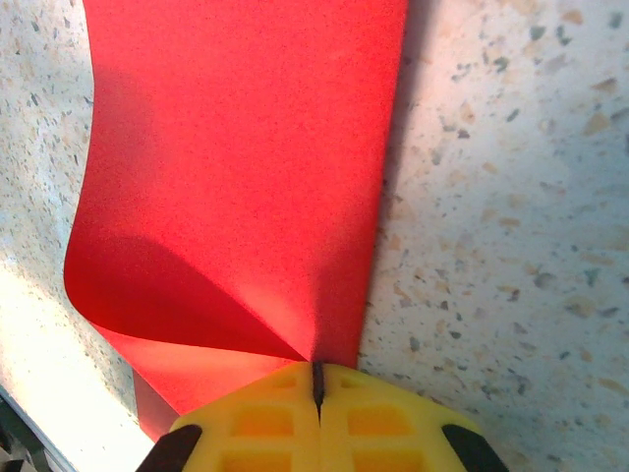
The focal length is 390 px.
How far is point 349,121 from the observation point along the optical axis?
69mm

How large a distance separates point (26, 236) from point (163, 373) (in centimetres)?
11.8

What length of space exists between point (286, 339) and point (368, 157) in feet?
0.164

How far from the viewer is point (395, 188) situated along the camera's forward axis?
6.8 cm

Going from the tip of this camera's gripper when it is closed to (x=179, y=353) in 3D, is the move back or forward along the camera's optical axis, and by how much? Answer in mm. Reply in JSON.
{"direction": "forward", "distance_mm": 30}

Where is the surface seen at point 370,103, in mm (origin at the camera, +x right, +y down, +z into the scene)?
(9, -23, 66)

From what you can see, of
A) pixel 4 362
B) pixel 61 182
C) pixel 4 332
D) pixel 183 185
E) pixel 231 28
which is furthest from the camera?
pixel 4 362

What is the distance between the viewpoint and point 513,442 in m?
0.069

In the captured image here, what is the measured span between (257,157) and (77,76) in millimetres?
77

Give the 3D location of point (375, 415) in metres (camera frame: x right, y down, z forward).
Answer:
(0.011, 0.032, 0.071)

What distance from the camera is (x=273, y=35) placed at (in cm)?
7.2

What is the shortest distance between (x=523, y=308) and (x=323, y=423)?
37 mm

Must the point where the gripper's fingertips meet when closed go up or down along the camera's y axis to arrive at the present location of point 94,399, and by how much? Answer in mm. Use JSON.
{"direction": "down", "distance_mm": 51}

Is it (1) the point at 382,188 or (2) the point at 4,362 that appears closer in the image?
(1) the point at 382,188

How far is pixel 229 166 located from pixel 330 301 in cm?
3.9

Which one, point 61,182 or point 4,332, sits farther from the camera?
point 4,332

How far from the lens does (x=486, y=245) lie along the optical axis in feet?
0.201

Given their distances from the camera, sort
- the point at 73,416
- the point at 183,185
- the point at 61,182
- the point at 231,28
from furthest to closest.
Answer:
1. the point at 73,416
2. the point at 61,182
3. the point at 183,185
4. the point at 231,28

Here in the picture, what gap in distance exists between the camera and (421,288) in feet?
0.232

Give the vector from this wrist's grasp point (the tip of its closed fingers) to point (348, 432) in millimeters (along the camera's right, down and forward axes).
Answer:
(4, -3, -31)

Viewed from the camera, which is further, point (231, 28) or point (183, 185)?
point (183, 185)

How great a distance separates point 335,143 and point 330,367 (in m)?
0.048

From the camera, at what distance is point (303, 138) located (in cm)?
7.5

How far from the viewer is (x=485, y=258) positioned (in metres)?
0.062

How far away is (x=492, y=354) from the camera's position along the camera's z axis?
0.218 ft

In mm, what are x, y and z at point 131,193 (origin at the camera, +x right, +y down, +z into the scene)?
(-56, -14, 117)

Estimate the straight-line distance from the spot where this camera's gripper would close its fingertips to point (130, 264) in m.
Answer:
0.077
